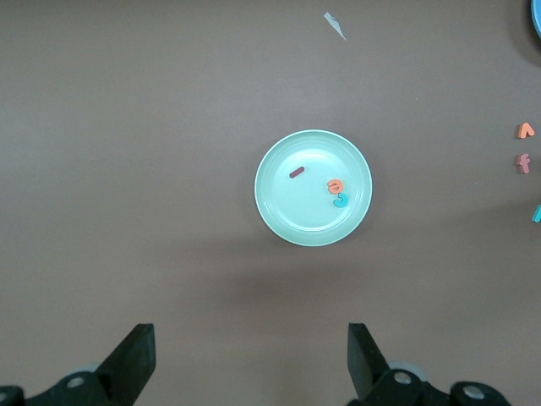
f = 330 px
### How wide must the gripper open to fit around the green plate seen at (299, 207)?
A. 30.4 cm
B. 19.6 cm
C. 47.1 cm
B

